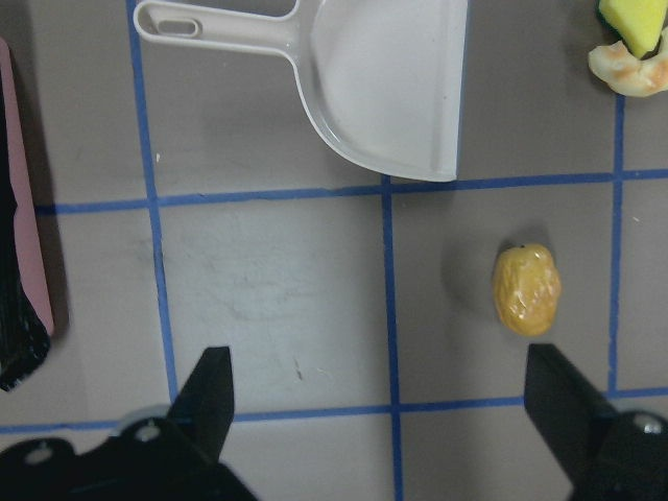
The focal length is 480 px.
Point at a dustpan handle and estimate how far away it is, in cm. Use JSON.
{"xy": [170, 23], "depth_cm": 46.0}
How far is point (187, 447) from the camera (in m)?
0.09
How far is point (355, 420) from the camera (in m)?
0.51
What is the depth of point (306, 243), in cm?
50.2
